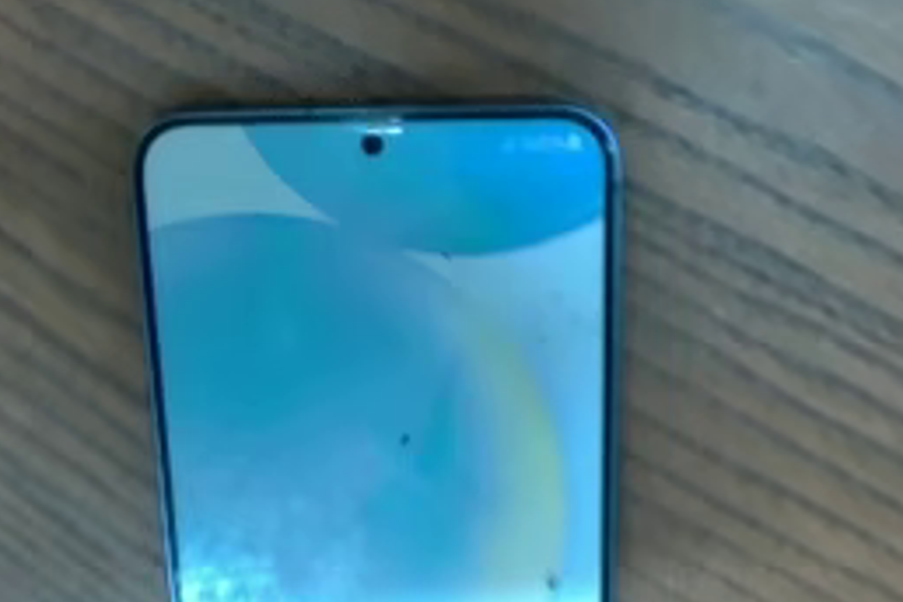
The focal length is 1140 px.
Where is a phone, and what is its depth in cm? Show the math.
Location: (383, 243)
Edge pixels: (166, 519), (610, 519)
Apparent size = 610 − 166 = 444 px
Actual size ≈ 7.4 cm
Depth = focal length × actual size / apparent size = 1140 × 7.4 / 444 = 19.0 cm
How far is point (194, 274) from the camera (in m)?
0.179
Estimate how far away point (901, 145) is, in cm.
18.6
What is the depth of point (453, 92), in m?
0.183
